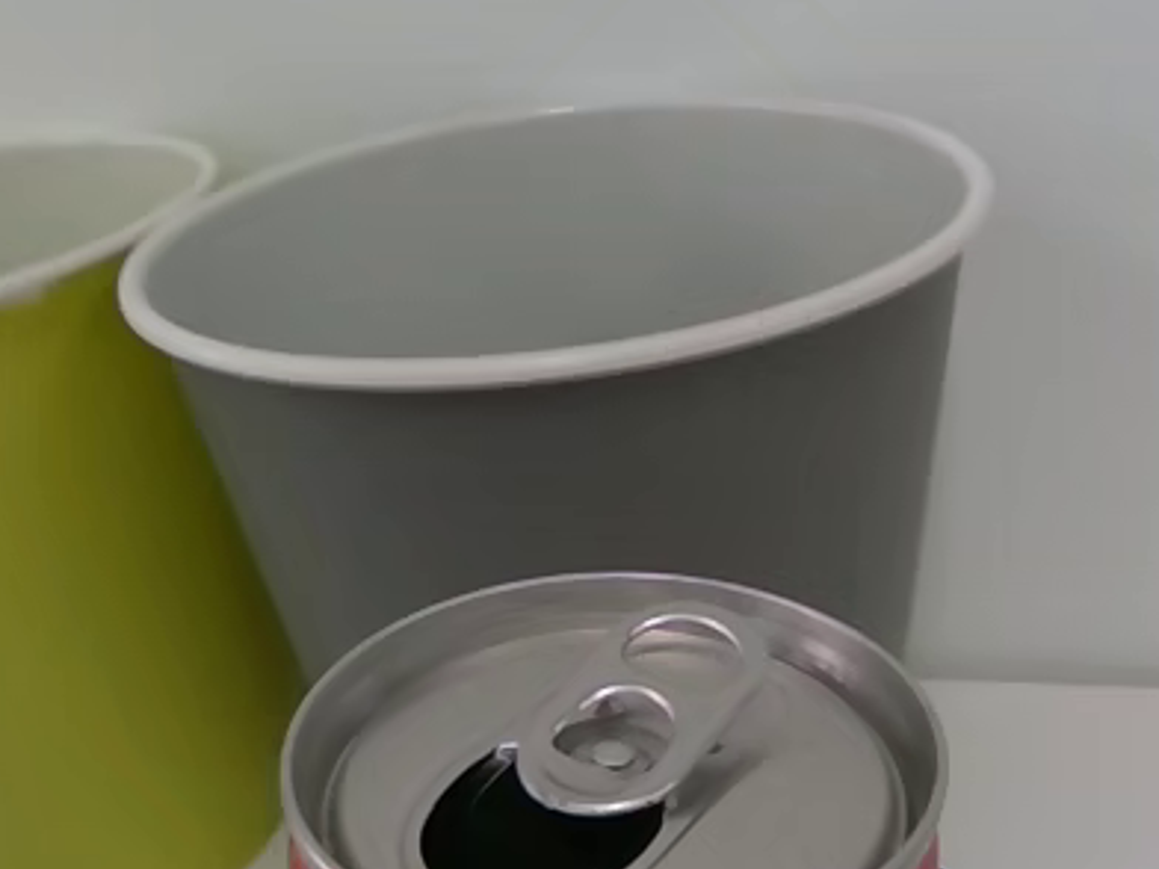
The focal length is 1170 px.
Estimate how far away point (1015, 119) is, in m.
0.357
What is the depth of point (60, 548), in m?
0.327
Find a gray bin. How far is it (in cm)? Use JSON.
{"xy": [578, 376], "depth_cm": 20.8}
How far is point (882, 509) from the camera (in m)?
0.263
